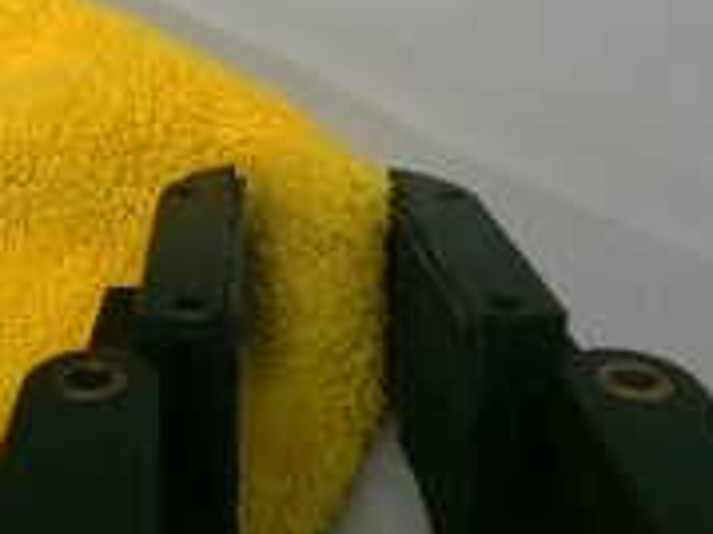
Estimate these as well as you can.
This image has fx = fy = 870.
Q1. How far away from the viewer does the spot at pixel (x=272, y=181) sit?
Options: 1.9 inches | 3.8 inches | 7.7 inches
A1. 3.8 inches

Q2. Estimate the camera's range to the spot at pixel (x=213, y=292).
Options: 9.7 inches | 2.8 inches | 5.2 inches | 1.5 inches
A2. 2.8 inches

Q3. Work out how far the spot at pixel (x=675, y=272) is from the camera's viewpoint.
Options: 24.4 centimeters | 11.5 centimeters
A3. 11.5 centimeters

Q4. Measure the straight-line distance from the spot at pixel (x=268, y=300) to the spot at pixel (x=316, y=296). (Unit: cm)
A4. 0.5 centimeters

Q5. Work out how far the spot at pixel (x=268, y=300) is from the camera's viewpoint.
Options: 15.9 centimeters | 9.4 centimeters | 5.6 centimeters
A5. 9.4 centimeters

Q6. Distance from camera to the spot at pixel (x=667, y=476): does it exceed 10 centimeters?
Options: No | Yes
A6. No

